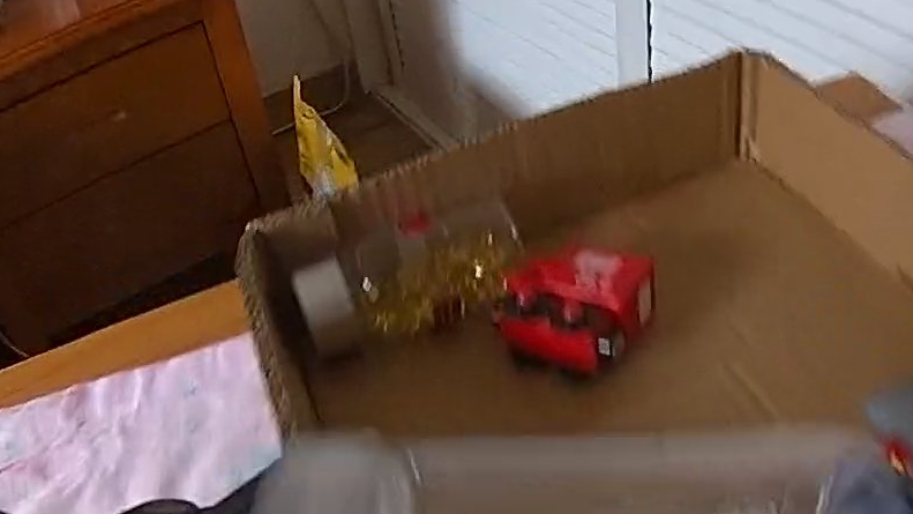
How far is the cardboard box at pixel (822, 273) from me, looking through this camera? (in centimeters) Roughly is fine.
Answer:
about 37 cm
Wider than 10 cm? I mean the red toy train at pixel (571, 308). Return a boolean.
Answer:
false
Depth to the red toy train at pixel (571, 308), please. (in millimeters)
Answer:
about 323 mm
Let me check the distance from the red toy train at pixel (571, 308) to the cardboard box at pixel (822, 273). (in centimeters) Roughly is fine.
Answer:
about 12 cm
